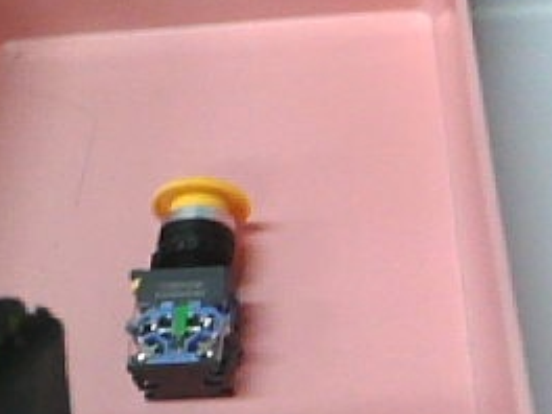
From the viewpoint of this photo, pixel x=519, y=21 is 48.5 cm away.
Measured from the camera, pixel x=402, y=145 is 44.8 cm away.
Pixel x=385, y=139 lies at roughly 45.1 cm from the camera.
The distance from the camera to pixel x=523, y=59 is 47.0 cm.
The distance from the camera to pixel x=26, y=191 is 46.2 cm.
